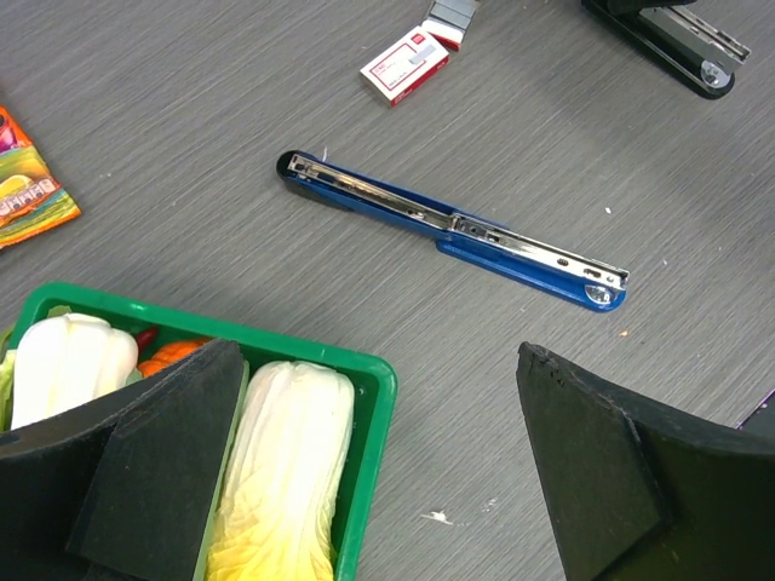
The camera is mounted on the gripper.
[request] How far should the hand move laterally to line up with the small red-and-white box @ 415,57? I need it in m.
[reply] right by 0.029
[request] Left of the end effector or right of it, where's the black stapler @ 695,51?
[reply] right
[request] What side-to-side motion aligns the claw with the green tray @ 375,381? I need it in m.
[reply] left by 0.004
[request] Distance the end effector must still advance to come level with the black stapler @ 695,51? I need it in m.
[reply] 0.333
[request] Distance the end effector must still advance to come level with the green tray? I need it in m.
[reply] 0.068
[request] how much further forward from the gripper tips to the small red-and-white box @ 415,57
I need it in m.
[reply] 0.328
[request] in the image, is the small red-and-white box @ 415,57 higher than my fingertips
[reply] yes
